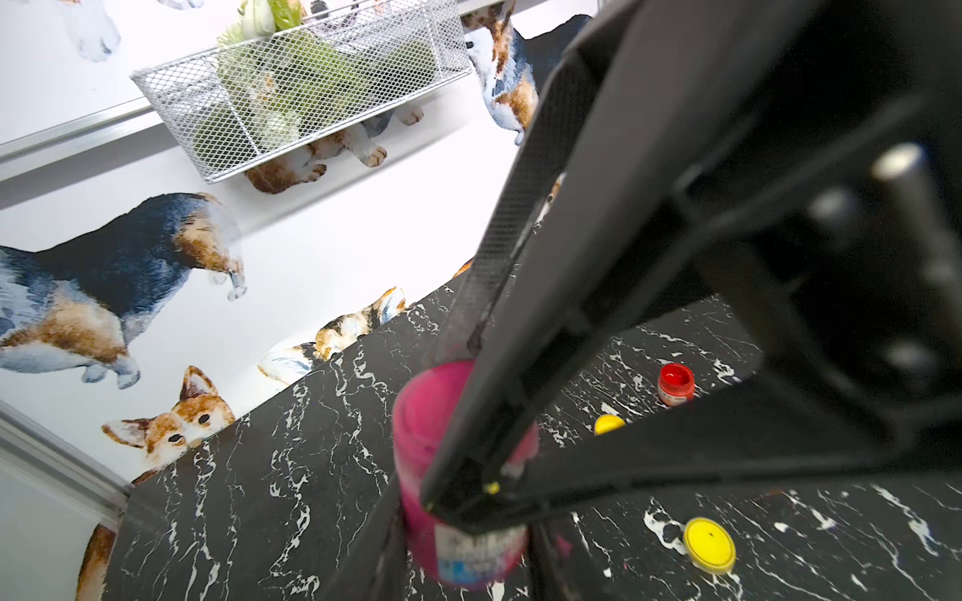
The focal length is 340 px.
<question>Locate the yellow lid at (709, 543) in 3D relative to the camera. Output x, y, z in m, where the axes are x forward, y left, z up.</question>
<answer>[0.261, -0.186, -0.183]</answer>
